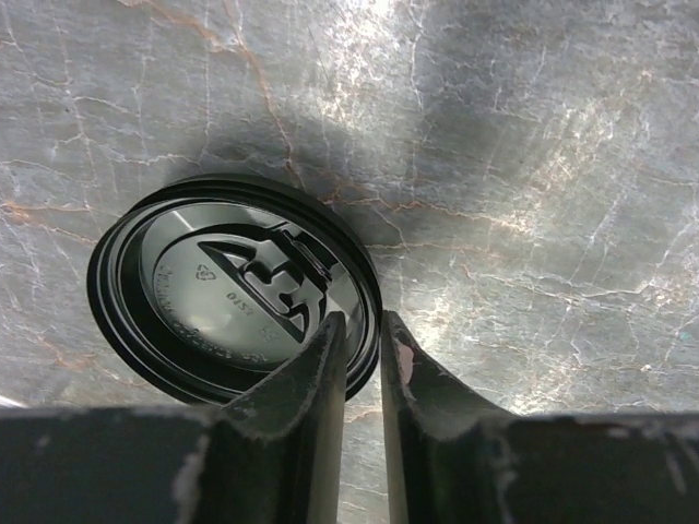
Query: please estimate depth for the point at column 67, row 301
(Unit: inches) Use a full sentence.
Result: From the lens, the point at column 67, row 301 is about 8.7in away.
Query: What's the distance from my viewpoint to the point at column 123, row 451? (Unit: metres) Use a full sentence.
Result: The point at column 123, row 451 has a depth from the camera of 0.032m.
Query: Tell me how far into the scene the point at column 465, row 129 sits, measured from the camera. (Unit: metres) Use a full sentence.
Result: Along the camera's viewing axis, the point at column 465, row 129 is 0.128m out.
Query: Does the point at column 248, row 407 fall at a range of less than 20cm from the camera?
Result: Yes
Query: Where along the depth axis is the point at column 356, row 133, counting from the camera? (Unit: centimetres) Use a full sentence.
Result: Measured from the camera, the point at column 356, row 133 is 13.6cm away.
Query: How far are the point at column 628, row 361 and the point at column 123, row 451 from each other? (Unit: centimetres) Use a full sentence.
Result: The segment joining the point at column 628, row 361 and the point at column 123, row 451 has a length of 17.6cm.
